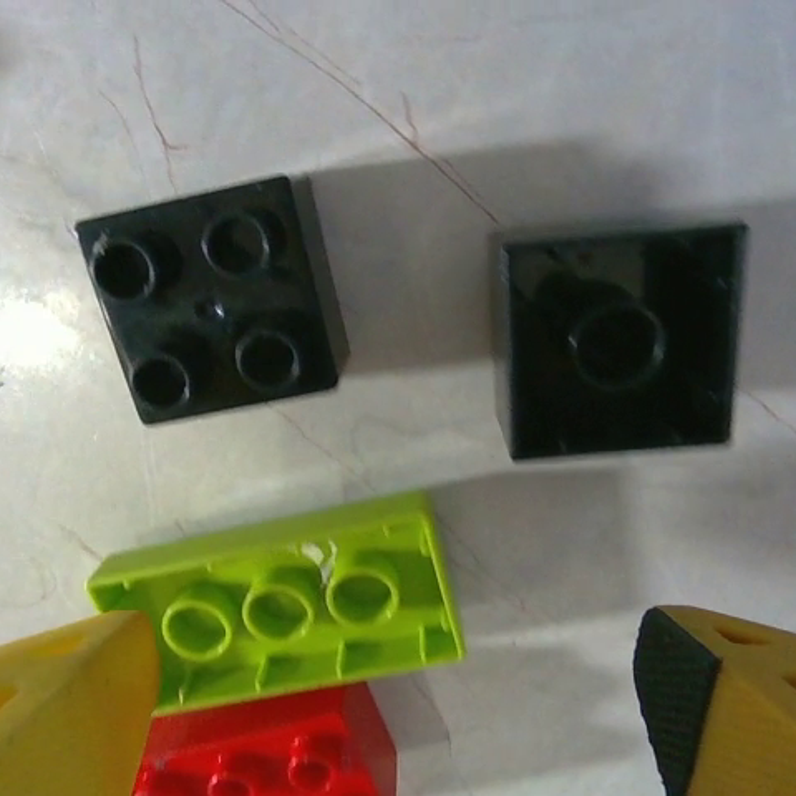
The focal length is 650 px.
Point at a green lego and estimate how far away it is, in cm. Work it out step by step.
Location: (325, 597)
Edge pixels: (257, 525), (291, 691)
Apparent size = sqrt((291 - 257)^2 + (691 - 525)^2) = 169 px
True size ≈ 3.2 cm
Depth = focal length * true size / apparent size = 650 * 3.2 / 169 = 12.3 cm
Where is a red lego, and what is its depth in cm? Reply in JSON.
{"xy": [315, 742], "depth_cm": 11.9}
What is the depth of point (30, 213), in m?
0.11
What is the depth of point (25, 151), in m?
0.10
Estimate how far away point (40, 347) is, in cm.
11.6
